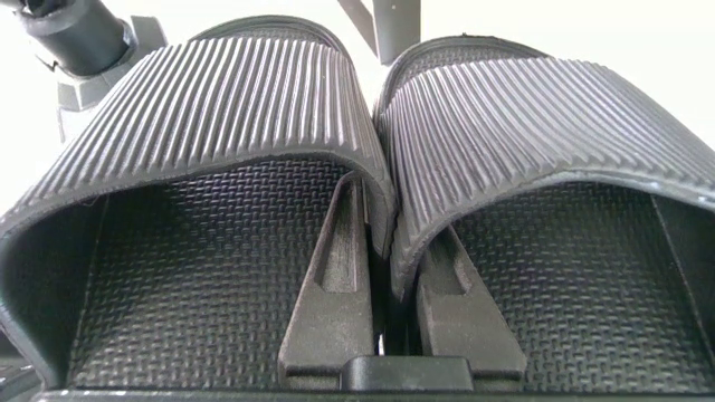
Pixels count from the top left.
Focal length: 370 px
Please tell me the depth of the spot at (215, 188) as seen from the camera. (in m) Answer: 0.116
